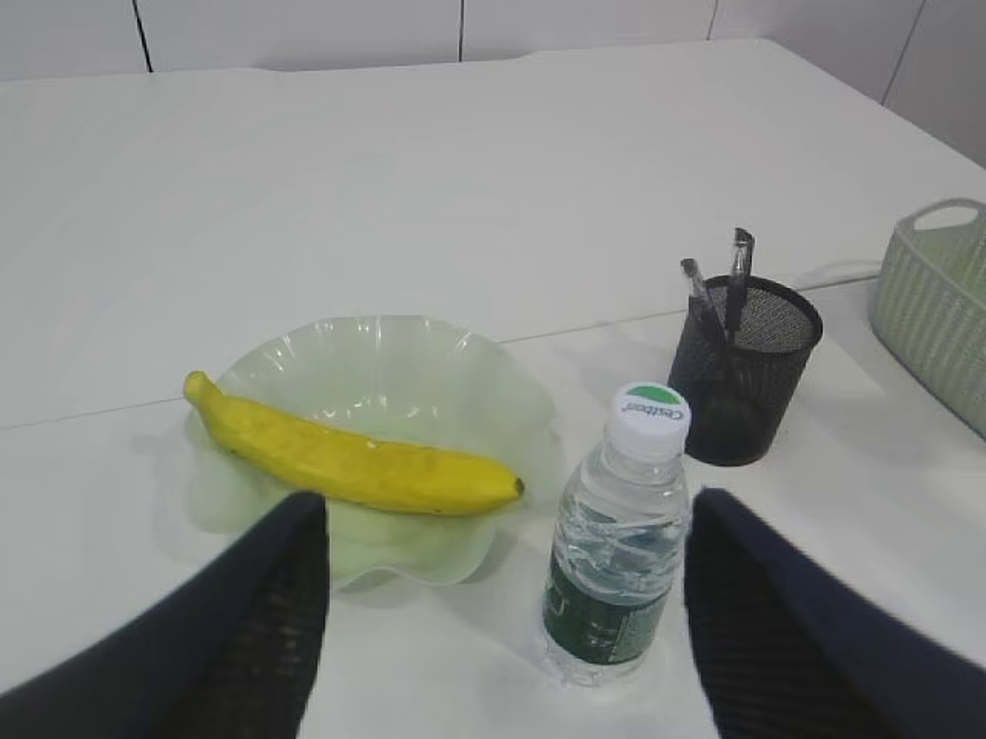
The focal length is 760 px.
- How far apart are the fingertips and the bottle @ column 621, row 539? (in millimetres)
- roughly 216 mm
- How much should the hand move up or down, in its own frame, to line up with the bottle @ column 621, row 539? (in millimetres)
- 121 mm down
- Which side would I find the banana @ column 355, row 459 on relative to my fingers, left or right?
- left
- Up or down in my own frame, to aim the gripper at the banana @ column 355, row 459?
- down
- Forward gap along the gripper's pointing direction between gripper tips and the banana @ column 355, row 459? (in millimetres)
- roughly 301 mm
